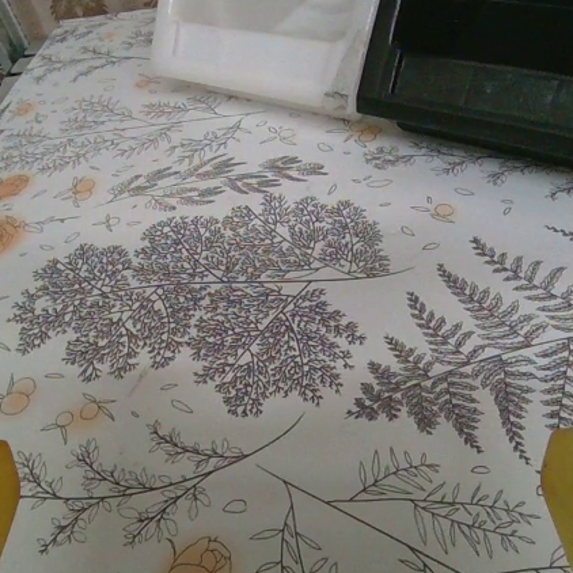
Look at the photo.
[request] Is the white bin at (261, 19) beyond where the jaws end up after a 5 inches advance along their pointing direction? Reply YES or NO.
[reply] YES
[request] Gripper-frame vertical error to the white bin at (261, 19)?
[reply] up: 2.7 inches
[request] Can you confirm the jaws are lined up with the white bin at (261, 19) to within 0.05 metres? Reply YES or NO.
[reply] NO
